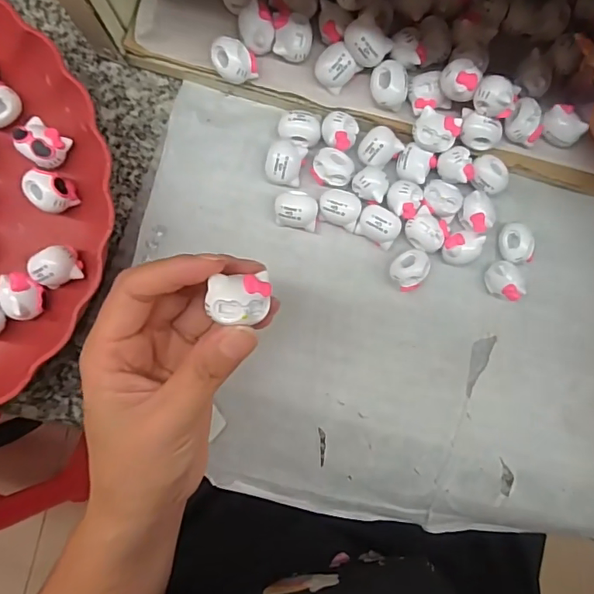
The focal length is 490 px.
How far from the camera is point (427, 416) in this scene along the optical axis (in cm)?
29.2

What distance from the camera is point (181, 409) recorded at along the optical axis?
0.203 meters

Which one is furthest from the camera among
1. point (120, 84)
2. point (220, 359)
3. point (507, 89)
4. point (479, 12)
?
point (120, 84)

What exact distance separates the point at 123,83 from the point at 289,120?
10.8 cm

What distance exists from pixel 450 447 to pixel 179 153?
0.789ft

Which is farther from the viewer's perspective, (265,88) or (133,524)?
(265,88)

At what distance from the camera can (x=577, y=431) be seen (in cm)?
29.3

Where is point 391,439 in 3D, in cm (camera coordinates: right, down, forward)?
(5.8, 8.7, 29.3)

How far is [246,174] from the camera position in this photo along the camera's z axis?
1.007 feet

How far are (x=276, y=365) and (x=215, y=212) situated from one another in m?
0.099

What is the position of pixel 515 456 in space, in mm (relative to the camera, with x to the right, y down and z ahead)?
(137, 100, 291)

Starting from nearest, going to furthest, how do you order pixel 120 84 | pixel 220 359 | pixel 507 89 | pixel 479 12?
pixel 220 359 → pixel 507 89 → pixel 479 12 → pixel 120 84

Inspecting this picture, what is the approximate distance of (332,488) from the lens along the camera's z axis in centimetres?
29.5

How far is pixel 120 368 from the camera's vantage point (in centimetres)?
20.9

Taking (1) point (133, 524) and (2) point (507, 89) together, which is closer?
(1) point (133, 524)

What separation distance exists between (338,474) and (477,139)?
0.710 feet

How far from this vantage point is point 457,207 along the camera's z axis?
0.289 m

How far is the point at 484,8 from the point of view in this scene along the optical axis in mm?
280

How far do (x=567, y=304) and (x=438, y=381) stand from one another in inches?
3.94

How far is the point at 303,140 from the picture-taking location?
11.63 inches

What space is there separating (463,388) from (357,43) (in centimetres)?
20.9

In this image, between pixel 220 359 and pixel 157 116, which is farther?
pixel 157 116

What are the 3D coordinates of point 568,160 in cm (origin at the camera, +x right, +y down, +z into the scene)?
(17.1, -8.5, 28.9)
